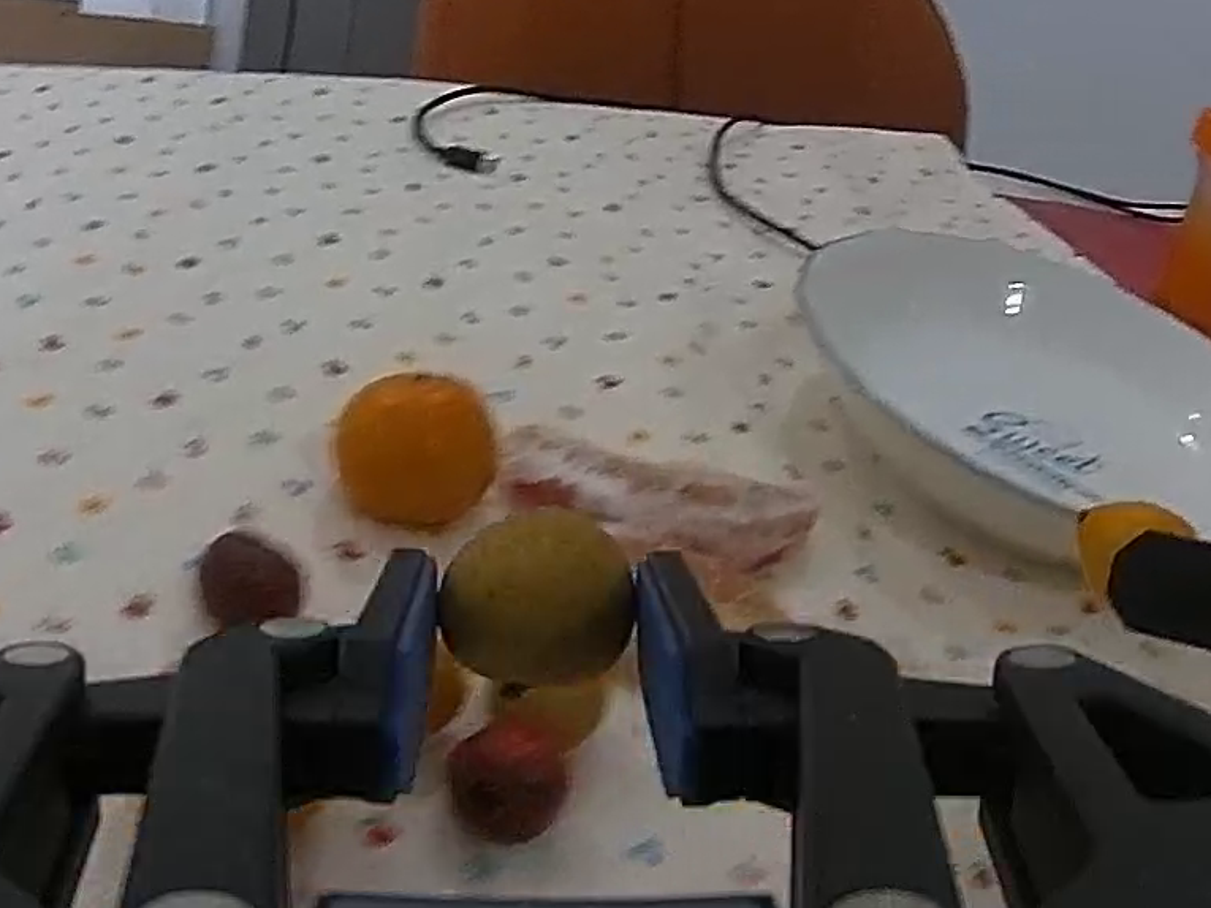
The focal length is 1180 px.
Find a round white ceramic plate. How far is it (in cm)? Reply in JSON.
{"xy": [999, 375], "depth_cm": 43.9}
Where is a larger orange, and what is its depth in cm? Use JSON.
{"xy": [418, 432], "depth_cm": 29.3}
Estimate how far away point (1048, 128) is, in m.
1.35
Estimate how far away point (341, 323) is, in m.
0.39
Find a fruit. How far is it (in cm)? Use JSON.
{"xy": [534, 597], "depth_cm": 13.7}
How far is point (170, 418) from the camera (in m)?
0.32
